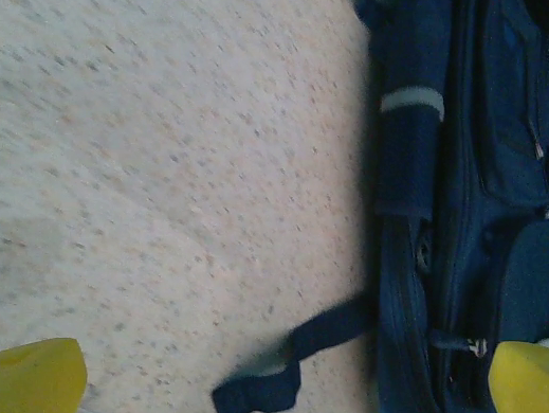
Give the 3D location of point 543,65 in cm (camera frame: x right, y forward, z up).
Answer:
(24.1, 36.4, 12.7)

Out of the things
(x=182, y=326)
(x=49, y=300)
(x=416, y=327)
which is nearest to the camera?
(x=49, y=300)

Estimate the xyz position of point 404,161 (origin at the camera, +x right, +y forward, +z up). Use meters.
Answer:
(0.085, 0.268, 0.029)

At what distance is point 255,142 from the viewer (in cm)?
23.7

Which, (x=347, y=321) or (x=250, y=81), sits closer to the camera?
(x=250, y=81)

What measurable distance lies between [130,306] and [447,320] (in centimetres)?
21.2

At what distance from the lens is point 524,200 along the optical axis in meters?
0.31

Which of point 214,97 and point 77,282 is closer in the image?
point 77,282

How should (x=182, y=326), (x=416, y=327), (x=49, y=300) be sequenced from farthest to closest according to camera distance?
(x=416, y=327) > (x=182, y=326) > (x=49, y=300)

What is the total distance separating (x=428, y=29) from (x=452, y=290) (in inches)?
6.99

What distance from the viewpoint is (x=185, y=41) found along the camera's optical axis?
20.2 cm

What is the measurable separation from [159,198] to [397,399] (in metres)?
0.23

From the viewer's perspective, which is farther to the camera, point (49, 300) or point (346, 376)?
point (346, 376)

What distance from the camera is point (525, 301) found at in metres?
0.31

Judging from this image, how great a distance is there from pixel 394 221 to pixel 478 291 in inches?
3.38

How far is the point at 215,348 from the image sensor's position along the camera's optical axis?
0.731 ft

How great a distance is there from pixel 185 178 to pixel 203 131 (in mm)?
26

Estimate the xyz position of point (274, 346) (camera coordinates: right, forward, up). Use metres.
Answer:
(0.000, 0.255, -0.087)

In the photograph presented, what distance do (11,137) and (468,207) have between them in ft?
0.87

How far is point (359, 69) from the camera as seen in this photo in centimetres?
30.4

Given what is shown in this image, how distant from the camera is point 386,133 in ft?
0.91

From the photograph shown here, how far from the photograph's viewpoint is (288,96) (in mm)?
253

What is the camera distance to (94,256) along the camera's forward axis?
176 mm
